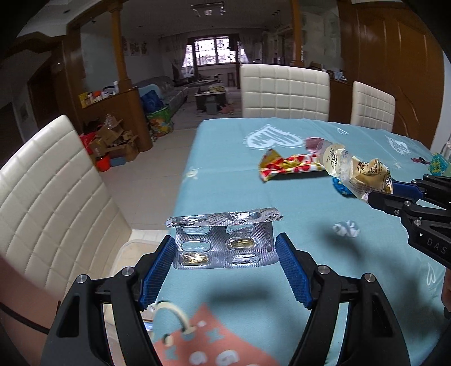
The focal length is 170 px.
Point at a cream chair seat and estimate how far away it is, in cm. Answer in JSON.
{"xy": [273, 90], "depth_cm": 58.6}
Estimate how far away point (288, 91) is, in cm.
58.5
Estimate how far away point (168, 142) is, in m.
2.181
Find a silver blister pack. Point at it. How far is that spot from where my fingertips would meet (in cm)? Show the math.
Where the fingertips would meet: at (225, 236), depth ≈ 13.1 cm
Silver blister pack: at (224, 239), depth ≈ 11.9 cm
Ahead = object depth - fingertip depth = 11.9 - 13.1 = -1.2 cm
Right of the fingertips ≈ 0.0 cm
Down from the fingertips ≈ -0.1 cm
Distance = √(ahead² + right² + down²) = √((-1.2)² + 0.0² + (-0.1)²) = 1.2 cm
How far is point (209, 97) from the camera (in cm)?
278.5
